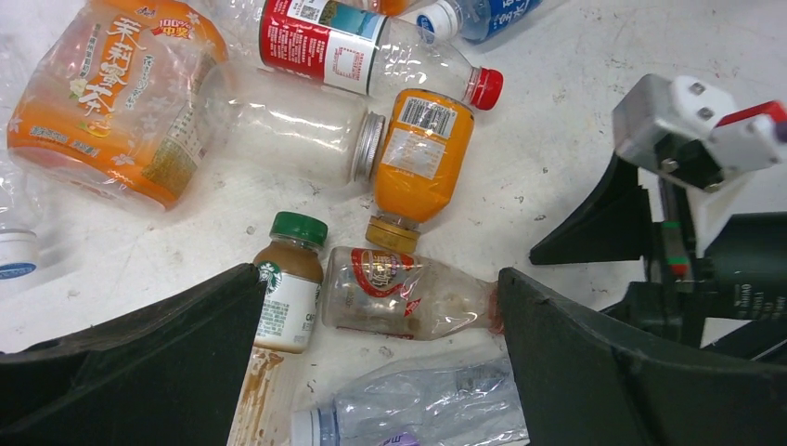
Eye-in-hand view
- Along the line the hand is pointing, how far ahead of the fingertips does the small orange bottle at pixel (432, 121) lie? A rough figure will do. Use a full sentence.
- The remaining forward travel before the fingers are even with the small orange bottle at pixel (432, 121) is 150 mm.
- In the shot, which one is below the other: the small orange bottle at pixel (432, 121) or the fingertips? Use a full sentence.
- The fingertips appear below the small orange bottle at pixel (432, 121) in the shot.
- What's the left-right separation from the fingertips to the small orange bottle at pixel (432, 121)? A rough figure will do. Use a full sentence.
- Seen from the wrist camera, the small orange bottle at pixel (432, 121) is offset from the fingertips by 32 mm right.
